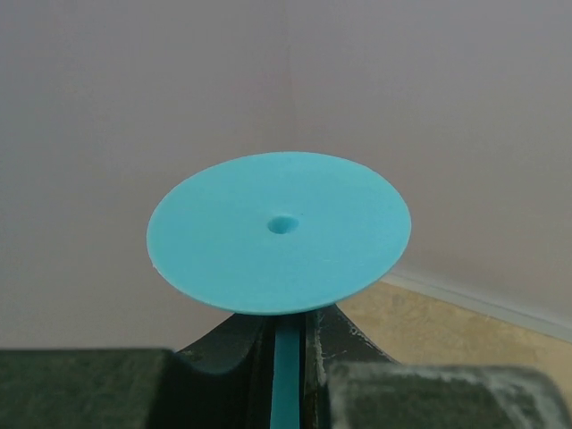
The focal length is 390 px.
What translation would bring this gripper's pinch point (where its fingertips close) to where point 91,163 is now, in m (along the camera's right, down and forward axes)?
(-0.129, -0.059, 0.108)

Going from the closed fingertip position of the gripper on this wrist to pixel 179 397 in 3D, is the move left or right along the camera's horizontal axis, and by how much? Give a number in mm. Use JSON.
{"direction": "left", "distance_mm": 17}

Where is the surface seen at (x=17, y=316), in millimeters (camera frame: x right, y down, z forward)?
(-160, 61, 242)

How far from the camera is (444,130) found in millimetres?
427

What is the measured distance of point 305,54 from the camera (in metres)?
0.439

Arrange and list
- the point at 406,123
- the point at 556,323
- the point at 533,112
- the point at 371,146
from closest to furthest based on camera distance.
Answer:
the point at 533,112 → the point at 406,123 → the point at 371,146 → the point at 556,323

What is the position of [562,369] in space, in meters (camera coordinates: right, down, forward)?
(0.411, 0.231, 0.529)

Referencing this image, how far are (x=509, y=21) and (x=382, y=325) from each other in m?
0.459

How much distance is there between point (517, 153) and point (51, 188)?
43.2 cm

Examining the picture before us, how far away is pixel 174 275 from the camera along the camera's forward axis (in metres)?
0.095

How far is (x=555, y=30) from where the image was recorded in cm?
30.8

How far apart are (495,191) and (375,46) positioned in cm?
23.0

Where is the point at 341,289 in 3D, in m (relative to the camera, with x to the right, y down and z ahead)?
(0.013, 0.017, 0.089)

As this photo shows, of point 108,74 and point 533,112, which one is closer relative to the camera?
point 108,74

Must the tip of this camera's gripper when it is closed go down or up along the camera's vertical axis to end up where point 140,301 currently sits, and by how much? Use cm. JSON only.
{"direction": "down", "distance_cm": 4.9}

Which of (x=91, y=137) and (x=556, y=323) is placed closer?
(x=91, y=137)

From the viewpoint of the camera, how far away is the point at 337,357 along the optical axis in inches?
3.00

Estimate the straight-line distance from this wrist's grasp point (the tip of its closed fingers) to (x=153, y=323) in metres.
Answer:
0.265

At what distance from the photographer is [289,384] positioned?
9.9cm

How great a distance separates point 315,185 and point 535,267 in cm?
53.1

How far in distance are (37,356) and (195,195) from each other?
0.086 meters

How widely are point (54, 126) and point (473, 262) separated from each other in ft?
1.815

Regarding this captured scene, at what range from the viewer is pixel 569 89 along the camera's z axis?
0.334 metres

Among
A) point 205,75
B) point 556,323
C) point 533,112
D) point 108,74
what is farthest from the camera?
point 556,323

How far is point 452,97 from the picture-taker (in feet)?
1.292

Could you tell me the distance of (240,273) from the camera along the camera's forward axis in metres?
0.095
